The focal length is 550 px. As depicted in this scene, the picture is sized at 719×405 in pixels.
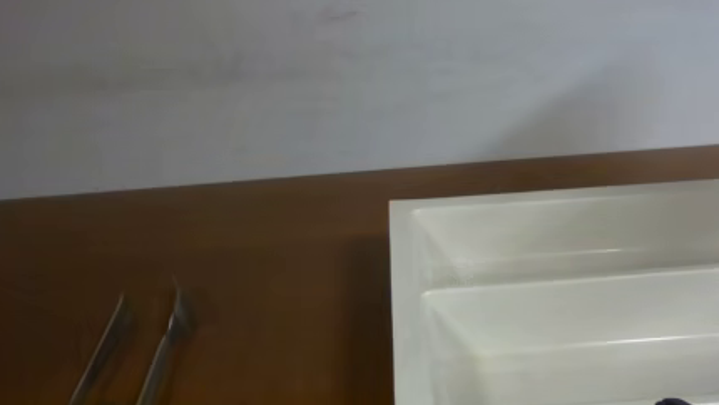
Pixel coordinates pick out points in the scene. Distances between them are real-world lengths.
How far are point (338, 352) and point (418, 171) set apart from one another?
301 millimetres

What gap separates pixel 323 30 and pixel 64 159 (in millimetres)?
332

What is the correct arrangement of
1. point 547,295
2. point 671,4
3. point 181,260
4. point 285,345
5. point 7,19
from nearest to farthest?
1. point 547,295
2. point 285,345
3. point 181,260
4. point 671,4
5. point 7,19

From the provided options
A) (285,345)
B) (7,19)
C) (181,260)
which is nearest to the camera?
(285,345)

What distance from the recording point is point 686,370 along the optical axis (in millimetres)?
308

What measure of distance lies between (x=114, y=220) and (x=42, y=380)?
239mm

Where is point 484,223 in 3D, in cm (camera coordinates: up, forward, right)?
(-1.7, 42.8, 10.0)

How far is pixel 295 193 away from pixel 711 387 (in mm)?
426

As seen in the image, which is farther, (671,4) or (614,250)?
(671,4)

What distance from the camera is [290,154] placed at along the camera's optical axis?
633 millimetres

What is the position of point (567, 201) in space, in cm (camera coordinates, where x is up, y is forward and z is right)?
(0.1, 42.1, 16.5)

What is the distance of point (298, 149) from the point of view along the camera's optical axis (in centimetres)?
62.9

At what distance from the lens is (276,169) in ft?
2.102

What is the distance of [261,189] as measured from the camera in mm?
617

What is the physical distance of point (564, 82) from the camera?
58.9 cm

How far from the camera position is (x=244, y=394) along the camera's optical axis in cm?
33.7

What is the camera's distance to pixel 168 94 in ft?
2.004

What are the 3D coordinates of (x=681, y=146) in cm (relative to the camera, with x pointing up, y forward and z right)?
(6.6, 61.1, 37.5)

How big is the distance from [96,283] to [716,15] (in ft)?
2.157

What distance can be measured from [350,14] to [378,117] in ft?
0.365

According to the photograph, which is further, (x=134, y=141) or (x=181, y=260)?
(x=134, y=141)

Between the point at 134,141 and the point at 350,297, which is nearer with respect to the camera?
the point at 350,297

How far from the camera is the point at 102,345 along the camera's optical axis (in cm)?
39.5
